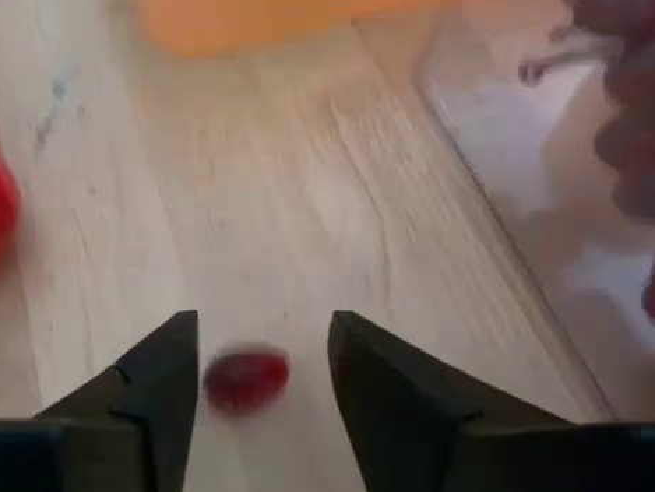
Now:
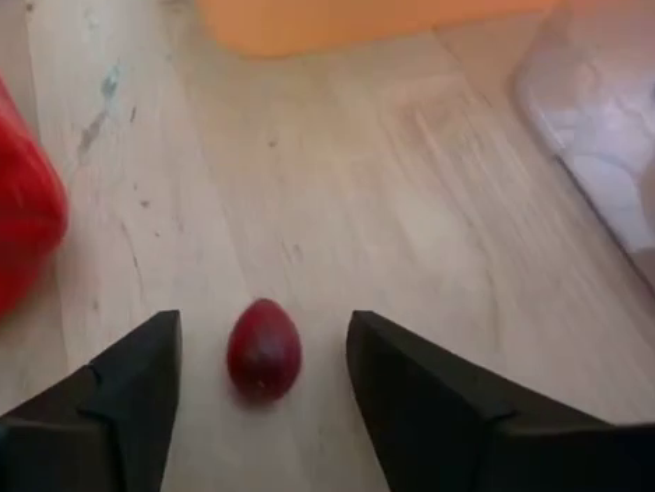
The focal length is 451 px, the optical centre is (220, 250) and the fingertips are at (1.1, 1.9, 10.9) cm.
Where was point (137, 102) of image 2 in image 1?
[84, 101]
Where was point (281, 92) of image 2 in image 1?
[213, 86]
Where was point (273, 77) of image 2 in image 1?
[205, 72]
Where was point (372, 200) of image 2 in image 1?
[288, 179]
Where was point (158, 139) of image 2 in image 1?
[103, 133]
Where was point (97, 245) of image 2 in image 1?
[50, 228]
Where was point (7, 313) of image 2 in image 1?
out of view
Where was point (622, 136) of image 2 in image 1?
[504, 113]
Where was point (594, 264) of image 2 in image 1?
[472, 225]
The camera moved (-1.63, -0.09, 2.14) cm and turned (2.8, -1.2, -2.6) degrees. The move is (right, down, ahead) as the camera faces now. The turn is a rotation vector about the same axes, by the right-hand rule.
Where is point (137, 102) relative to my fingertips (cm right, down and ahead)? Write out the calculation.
Match in image 1: (84, 101)
Lens distortion: small
Corrected for the turn = (84, 101) rotated by (-2.8, 1.2, 2.6) degrees = (102, 120)
Shift in x = 102 − 137 = -35 px
Pixels from centre = 102 − 220 = -118 px
Depth = (focal length × move right − pixels from centre × move ahead) ÷ shift = (451 × (-1.63) − (-118) × 2.14) ÷ (-35) = (-735.13 − (-252.52)) ÷ (-35) = -482.61 ÷ (-35) = 13.8 cm
Right of the camera = (x − centre x) × depth ÷ focal length = (137 − 220) × 13.8 ÷ 451 = -2.5 cm
Down from the camera = (y − centre y) × depth ÷ focal length = (102 − 250) × 13.8 ÷ 451 = -4.5 cm
From the fingertips = (right, down, depth) − fingertips = (-2.5, -4.5, 13.8) − (1.1, 1.9, 10.9) = (-3.6, -6.4, 2.9) cm
Is that point where the fingertips would close? no
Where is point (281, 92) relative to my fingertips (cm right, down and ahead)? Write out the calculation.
Match in image 1: (213, 86)
Lens distortion: small
Corrected for the turn = (213, 86) rotated by (-2.8, 1.2, 2.6) degrees = (229, 111)
Shift in x = 229 − 281 = -52 px
Pixels from centre = 229 − 220 = 9 px
Depth = (focal length × move right − pixels from centre × move ahead) ÷ shift = (451 × (-1.63) − 9 × 2.14) ÷ (-52) = (-735.13 − 19.26) ÷ (-52) = -754.39 ÷ (-52) = 14.5 cm
Right of the camera = (x − centre x) × depth ÷ focal length = (281 − 220) × 14.5 ÷ 451 = 2.0 cm
Down from the camera = (y − centre y) × depth ÷ focal length = (92 − 250) × 14.5 ÷ 451 = -5.1 cm
From the fingertips = (right, down, depth) − fingertips = (2.0, -5.1, 14.5) − (1.1, 1.9, 10.9) = (0.9, -7.0, 3.6) cm
Is that point where the fingertips would close? no
